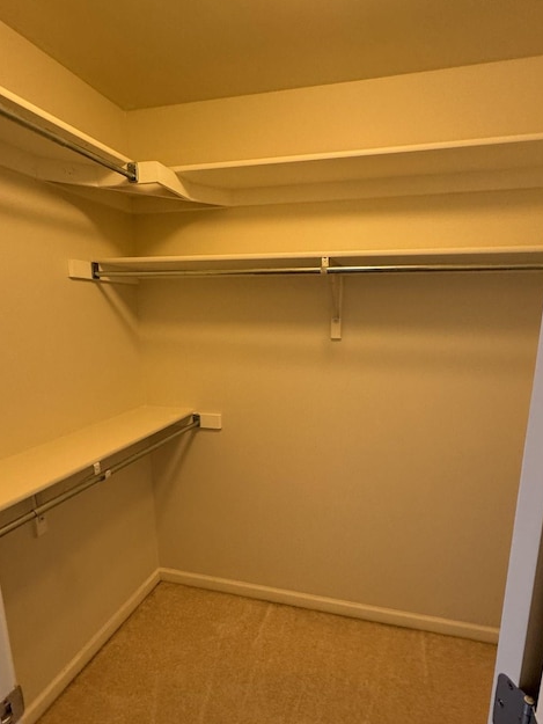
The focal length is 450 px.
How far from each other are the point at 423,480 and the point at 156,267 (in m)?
1.66

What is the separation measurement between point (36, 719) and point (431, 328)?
2309 millimetres

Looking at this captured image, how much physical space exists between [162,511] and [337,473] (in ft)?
3.52

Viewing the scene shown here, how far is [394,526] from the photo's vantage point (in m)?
2.15

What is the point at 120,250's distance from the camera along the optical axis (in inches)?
91.7

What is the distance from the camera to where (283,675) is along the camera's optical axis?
6.25ft

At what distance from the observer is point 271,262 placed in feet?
6.80

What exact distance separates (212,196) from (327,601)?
2.13 m

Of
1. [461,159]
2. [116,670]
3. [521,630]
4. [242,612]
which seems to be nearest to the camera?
[521,630]

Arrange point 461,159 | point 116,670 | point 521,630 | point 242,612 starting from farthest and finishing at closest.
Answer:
point 242,612, point 116,670, point 461,159, point 521,630

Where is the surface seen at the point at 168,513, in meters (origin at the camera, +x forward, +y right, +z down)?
(2.56, -0.59, 0.88)

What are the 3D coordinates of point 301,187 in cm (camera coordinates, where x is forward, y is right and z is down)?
(208, 14, -78)

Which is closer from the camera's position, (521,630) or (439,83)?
(521,630)

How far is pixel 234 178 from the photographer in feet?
6.52

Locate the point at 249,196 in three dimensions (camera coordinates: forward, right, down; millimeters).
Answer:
(2158, -97, -765)

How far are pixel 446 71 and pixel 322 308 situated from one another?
1065 millimetres

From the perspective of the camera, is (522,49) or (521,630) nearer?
(521,630)

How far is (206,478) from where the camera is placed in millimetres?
2437

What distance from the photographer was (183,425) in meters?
2.41

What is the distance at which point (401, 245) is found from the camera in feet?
6.57

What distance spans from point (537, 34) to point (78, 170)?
1.76 metres

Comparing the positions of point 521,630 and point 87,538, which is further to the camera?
point 87,538

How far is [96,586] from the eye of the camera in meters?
2.12
